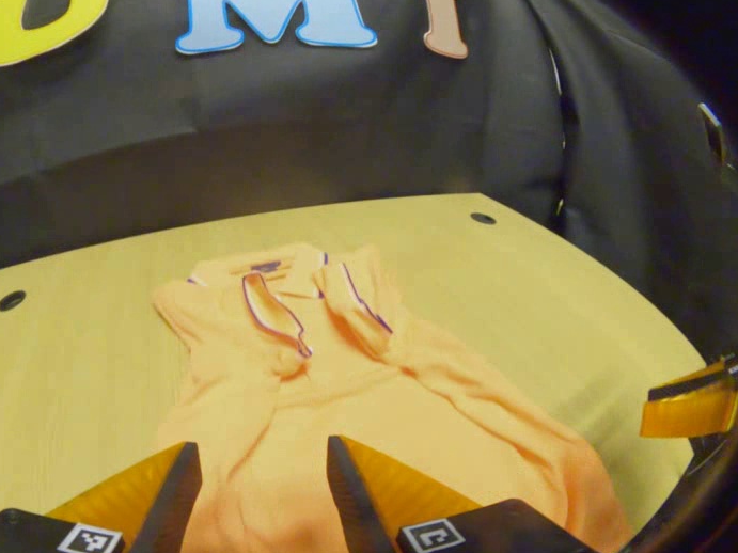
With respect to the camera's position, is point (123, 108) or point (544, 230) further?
point (544, 230)

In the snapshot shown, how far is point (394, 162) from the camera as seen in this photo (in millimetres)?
689

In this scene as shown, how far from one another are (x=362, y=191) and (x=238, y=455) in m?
0.616

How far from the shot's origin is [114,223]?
0.501 m

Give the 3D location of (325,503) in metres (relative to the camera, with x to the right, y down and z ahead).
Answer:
(-0.016, 0.175, 0.187)

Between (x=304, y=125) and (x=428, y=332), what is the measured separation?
493 millimetres

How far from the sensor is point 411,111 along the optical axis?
0.630 m

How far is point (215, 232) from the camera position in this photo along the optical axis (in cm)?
56.1

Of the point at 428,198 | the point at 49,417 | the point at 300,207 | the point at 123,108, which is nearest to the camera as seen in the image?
the point at 49,417

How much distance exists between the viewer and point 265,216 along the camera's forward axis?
2.075 feet

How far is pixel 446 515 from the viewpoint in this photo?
3.06 inches

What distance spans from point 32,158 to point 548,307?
87.9 centimetres

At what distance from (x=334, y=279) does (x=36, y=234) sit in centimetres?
58.3

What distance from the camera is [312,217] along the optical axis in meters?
0.635

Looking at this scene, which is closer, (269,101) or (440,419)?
(440,419)

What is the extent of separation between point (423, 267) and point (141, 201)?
508mm

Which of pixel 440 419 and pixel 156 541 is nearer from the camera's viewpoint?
pixel 156 541

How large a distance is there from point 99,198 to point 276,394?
53.1 cm

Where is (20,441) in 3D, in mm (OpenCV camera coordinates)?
(-294, 170, 146)

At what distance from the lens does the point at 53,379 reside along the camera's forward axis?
22.3cm

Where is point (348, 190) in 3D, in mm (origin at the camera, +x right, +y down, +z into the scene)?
(-34, -201, 691)

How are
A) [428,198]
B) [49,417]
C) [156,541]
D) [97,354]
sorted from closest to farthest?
1. [156,541]
2. [49,417]
3. [97,354]
4. [428,198]

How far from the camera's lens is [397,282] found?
452 mm
